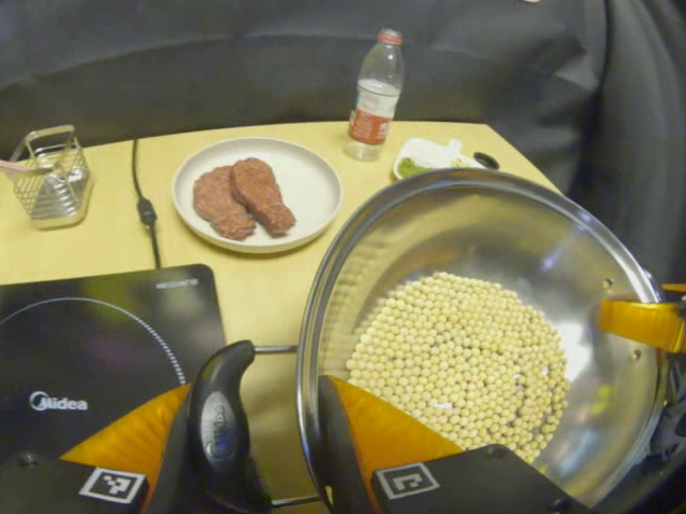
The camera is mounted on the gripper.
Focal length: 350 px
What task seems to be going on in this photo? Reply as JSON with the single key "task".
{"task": "handling a pot of dried beans"}
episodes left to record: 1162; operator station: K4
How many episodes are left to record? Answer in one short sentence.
There are 1162 episodes left to record.
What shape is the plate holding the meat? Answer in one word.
Round
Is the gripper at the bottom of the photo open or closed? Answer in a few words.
Open, fingers spread apart
Estimate the real-world distance between the black induction cooktop @ (71,369) and the steel pot @ (460,218). Answer in a sentence.
The black induction cooktop @ (71,369) and the steel pot @ (460,218) are 0.329 m apart.
Is the distance from the camera to the black induction cooktop @ (71,369) greater than the distance to the plate @ (314,169)?
No.
Estimate depth: the steel pot @ (460,218). Answer in a sentence.
The distance between the camera and the steel pot @ (460,218) comes out to 0.248 m.
